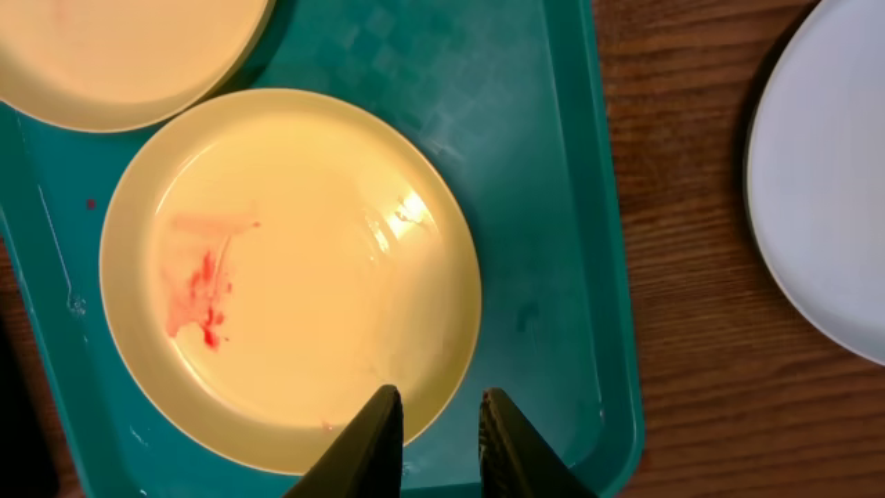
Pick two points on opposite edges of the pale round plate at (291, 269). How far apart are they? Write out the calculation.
Actual size ≈ 18.7 cm
Edge pixels: (110, 330), (465, 223)
Size in the image = √((465 - 110)² + (330 - 223)²) = 371 px
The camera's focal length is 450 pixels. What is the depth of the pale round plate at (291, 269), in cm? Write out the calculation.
Depth = focal length × actual size / size in the image = 450 × 18.7 / 371 = 22.7 cm
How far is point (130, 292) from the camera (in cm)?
23.0
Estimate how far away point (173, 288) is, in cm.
23.4
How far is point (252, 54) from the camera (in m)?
0.212
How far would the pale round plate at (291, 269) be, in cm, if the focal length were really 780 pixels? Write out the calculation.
Depth = focal length × actual size / size in the image = 780 × 18.7 / 371 = 39.3 cm
